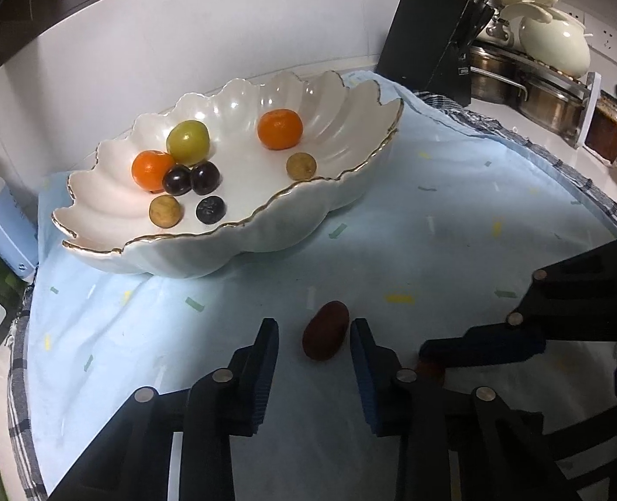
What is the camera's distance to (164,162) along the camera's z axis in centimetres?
21.3

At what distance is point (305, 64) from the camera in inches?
13.93

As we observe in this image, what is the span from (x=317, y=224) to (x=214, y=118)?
227 mm

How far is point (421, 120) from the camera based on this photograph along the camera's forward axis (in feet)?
0.973

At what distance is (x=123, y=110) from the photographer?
23.2cm

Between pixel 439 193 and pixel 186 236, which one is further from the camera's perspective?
pixel 439 193

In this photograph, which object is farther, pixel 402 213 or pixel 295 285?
pixel 402 213

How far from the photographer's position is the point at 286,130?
23.2cm

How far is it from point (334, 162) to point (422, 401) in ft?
0.619

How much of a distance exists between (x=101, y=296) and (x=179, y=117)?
0.717 ft

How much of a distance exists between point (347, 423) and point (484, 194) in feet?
0.661

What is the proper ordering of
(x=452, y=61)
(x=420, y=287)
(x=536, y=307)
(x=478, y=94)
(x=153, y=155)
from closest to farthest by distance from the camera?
(x=536, y=307) → (x=420, y=287) → (x=153, y=155) → (x=452, y=61) → (x=478, y=94)

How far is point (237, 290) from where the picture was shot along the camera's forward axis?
15.2cm

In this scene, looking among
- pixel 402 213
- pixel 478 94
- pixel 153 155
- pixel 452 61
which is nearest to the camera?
pixel 402 213

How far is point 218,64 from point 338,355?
35.7 centimetres

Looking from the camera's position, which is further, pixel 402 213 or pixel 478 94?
pixel 478 94

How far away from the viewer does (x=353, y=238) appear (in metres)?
0.170

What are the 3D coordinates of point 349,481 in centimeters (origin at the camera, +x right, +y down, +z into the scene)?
(1.7, 9.7, 8.1)

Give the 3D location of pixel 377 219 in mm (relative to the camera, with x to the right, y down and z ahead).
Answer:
(48, -21, 179)

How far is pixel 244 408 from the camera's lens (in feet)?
0.223

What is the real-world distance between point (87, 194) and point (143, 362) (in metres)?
0.154

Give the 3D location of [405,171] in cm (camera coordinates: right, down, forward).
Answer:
(8.4, -6.9, 21.7)

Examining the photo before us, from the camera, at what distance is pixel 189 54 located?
0.242 m
